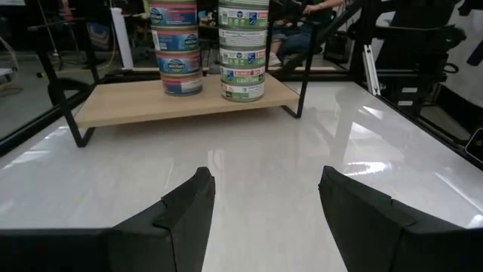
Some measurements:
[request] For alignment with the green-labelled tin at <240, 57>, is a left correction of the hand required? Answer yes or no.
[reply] yes
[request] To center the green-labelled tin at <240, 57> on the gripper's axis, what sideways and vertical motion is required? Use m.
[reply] You'd move 0.017 meters left and 0.042 meters up.
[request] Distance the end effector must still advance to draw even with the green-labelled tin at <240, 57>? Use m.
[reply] Roughly 0.351 meters ahead of the tips.
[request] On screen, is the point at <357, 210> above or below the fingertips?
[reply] In the photo, the point at <357, 210> is below the fingertips.
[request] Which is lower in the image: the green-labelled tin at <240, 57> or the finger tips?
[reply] The finger tips are lower in the image.
